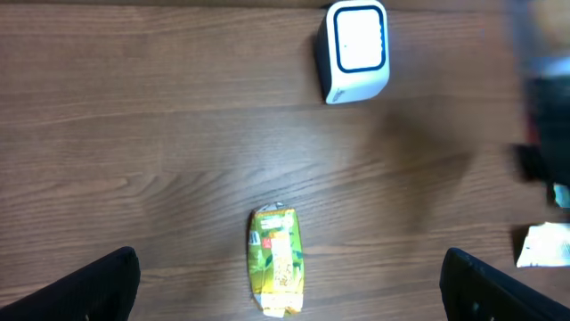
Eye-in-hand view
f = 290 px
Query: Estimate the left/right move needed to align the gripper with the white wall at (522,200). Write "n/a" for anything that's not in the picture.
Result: n/a
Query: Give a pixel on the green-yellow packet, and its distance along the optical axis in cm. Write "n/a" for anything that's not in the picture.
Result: (277,261), 37.1 centimeters
